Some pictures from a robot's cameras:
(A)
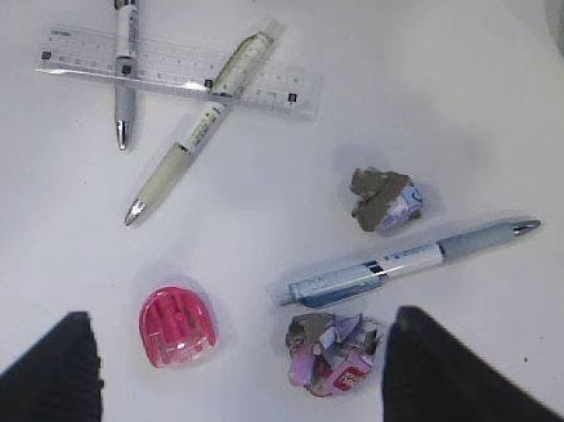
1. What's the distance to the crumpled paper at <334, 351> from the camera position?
32.6 centimetres
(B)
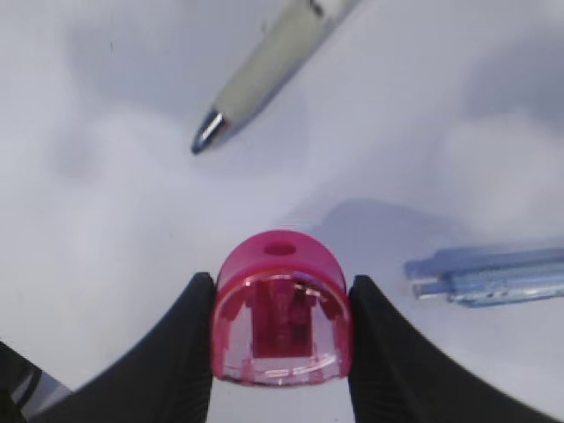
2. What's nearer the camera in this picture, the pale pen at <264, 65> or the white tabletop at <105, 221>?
The pale pen
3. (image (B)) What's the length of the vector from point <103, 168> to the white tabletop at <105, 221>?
2.1 centimetres
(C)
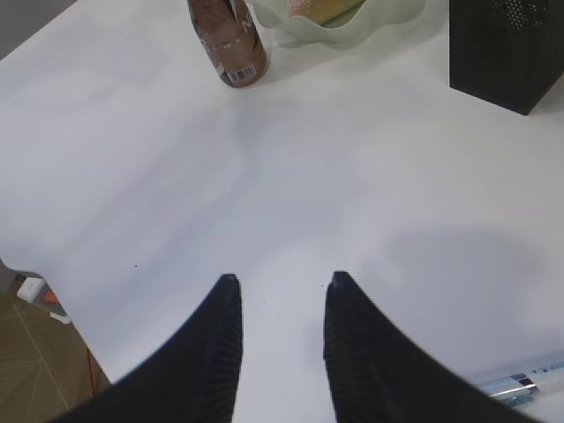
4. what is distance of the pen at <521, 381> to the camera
24.9 centimetres
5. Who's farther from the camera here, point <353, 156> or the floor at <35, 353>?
The floor at <35, 353>
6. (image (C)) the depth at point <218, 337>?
8.7 centimetres
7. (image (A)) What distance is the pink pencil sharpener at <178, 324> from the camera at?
33.5 centimetres
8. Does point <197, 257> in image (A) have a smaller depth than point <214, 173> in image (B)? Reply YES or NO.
NO
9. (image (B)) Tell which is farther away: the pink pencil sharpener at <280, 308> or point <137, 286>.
Point <137, 286>
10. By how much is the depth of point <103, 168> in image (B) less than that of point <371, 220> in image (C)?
19.3 centimetres
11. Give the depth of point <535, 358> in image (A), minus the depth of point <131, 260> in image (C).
-5.5 centimetres
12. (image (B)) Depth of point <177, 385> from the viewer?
7.2 centimetres
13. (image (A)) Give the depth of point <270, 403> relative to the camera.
34.4 centimetres
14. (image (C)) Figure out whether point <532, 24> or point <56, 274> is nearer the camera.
Point <532, 24>
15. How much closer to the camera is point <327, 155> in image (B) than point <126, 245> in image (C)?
26.6 centimetres
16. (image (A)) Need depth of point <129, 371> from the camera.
34.9 centimetres
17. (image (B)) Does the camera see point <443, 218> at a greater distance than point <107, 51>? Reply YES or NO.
YES
